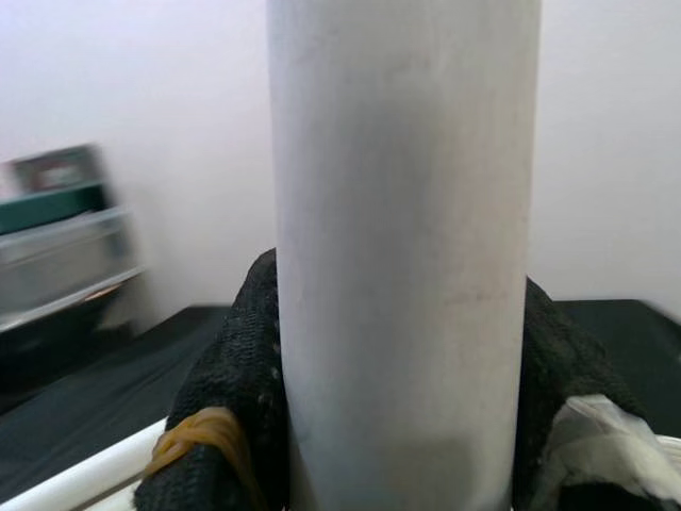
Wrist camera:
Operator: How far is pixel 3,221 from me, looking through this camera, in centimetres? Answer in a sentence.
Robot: The z-distance from the camera to pixel 3,221 is 76.3 centimetres.
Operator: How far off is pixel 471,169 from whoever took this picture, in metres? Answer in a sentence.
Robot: The distance between the lens and pixel 471,169 is 0.061 metres.
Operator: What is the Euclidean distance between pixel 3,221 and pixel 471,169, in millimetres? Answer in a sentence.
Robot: The estimated distance from pixel 471,169 to pixel 3,221 is 938 millimetres.
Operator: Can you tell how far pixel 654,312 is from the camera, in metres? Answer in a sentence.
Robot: From where the picture was taken, pixel 654,312 is about 0.594 metres away.
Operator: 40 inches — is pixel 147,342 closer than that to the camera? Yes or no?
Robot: yes
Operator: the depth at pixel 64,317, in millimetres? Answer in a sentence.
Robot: Pixel 64,317 is at a depth of 801 millimetres.
